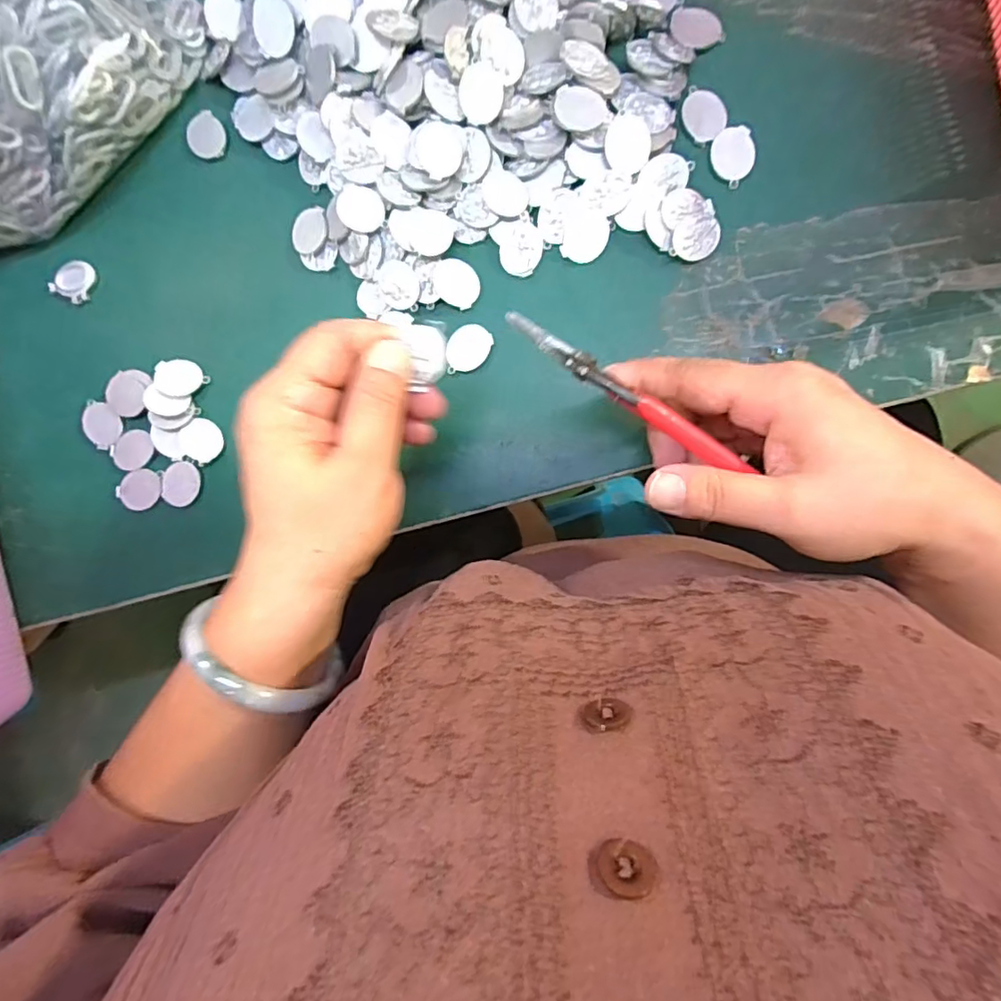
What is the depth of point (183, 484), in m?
0.310
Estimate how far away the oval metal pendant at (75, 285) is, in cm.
32.0
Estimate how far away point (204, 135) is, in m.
0.309
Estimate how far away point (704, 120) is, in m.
0.276
